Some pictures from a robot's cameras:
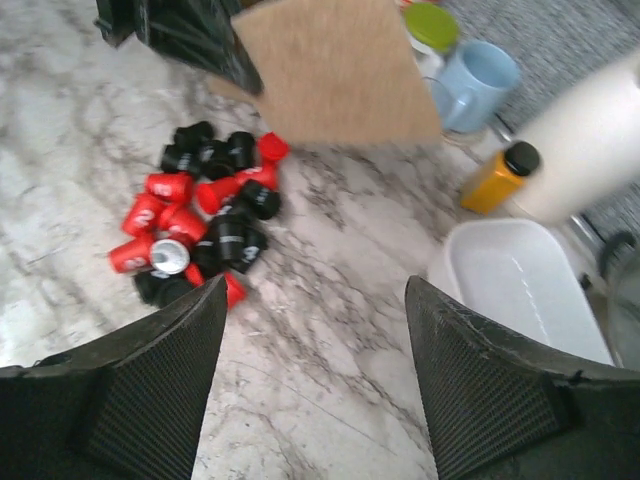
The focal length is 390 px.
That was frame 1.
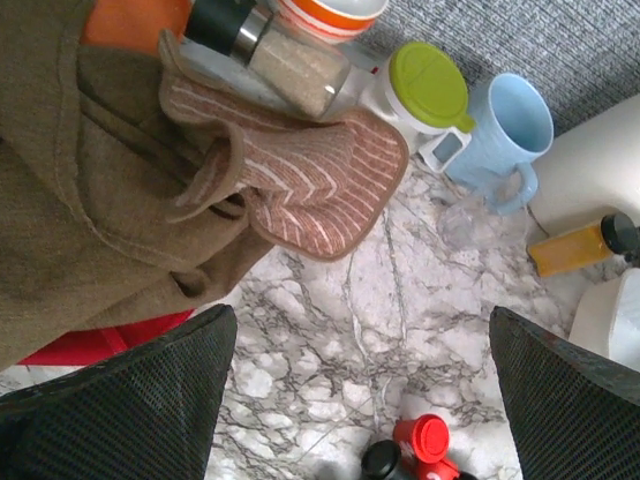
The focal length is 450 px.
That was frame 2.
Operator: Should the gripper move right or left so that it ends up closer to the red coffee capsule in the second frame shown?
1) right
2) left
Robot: 1
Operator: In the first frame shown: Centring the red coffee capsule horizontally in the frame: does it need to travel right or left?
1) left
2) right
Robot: 2
